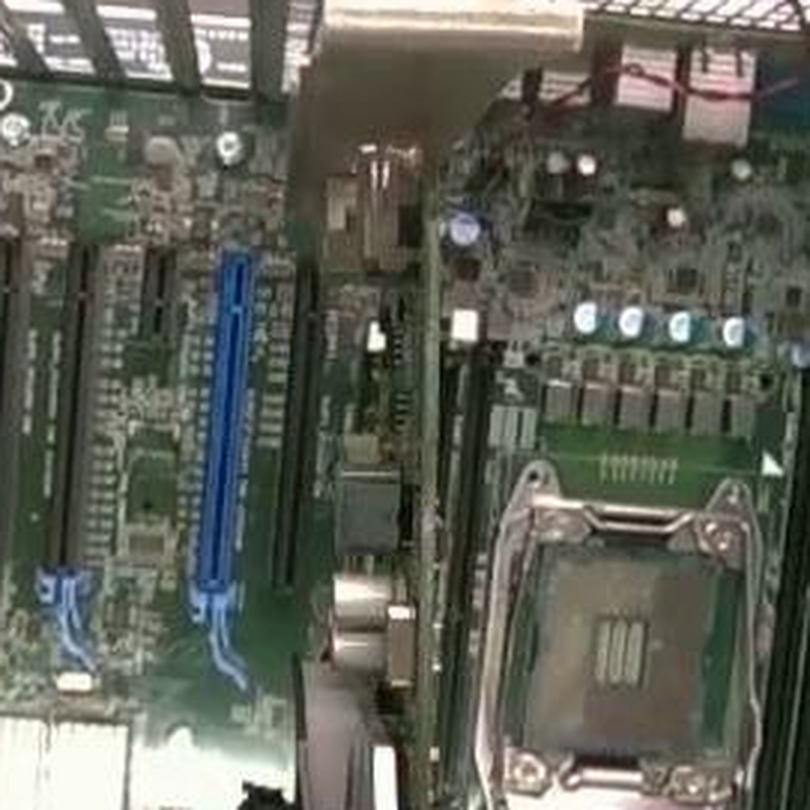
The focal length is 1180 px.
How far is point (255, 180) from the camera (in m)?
0.321
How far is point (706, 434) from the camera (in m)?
0.329
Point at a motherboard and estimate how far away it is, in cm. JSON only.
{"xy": [121, 407], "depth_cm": 32.4}
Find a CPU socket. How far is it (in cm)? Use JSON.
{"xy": [611, 715], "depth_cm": 33.2}
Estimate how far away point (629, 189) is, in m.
0.324
